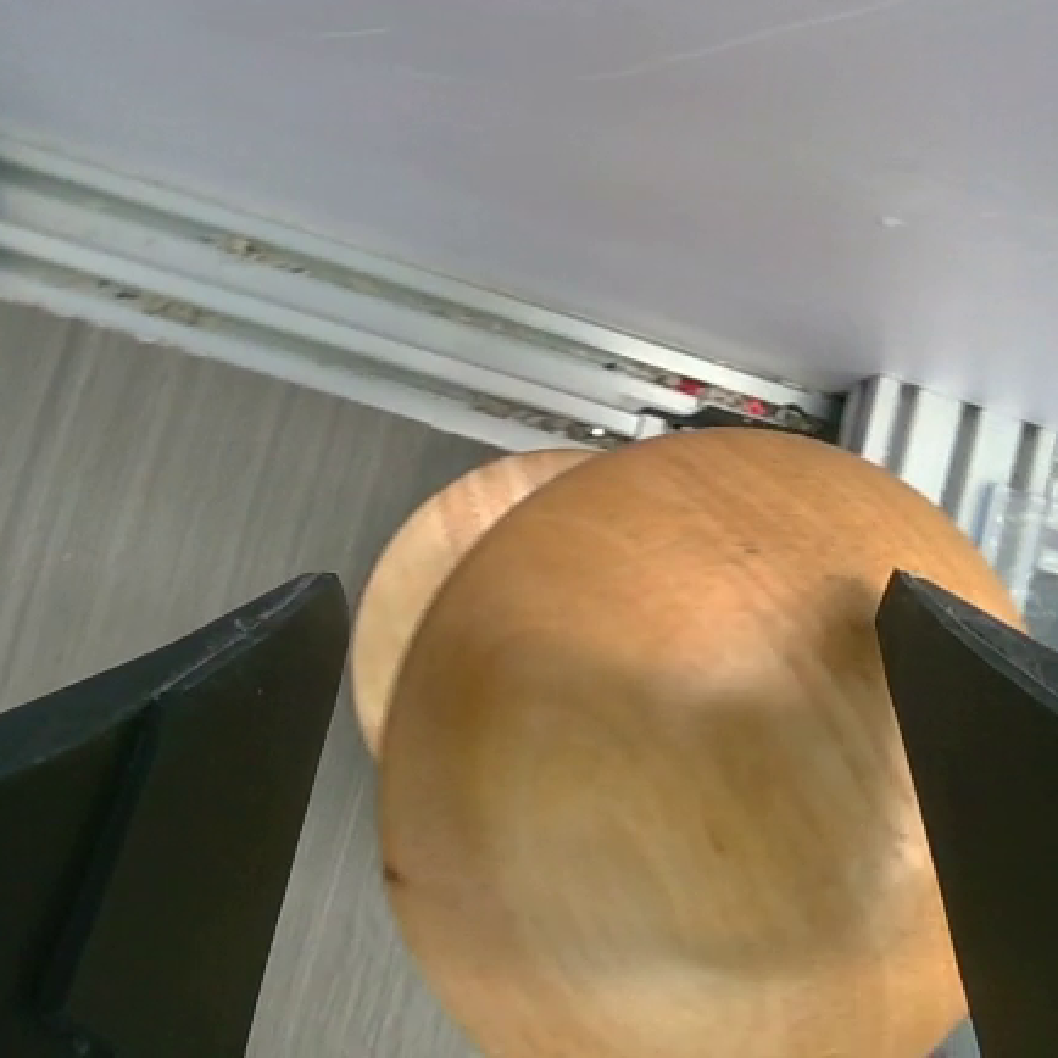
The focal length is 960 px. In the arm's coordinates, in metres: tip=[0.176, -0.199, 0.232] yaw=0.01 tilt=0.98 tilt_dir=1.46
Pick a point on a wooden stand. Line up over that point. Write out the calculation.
Wooden stand: at (686, 742)
Going straight down, the gripper lands at: (609, 598)
Gap right in the image ~ 0.011 m
Gap up in the image ~ -0.021 m
Image right, in the arm's axes = (cos(yaw), sin(yaw)) = (cos(0.01), sin(0.01)) = (1.000, 0.010)
Image up, in the arm's axes = (-sin(yaw), cos(yaw)) = (-0.010, 1.000)
Move = gap right * image right + gap up * image up = 0.011 * (1.000, 0.010) + (-0.021) * (-0.010, 1.000) = (0.011, -0.021) m
Goal = tip + move = (0.176, -0.199) + (0.011, -0.021) = (0.187, -0.220) m
Distance to move = sqrt(0.011**2 + (-0.021)**2) = 0.024 m
Already lined up (within 0.02 m)? 0.024 >= 0.02, so no
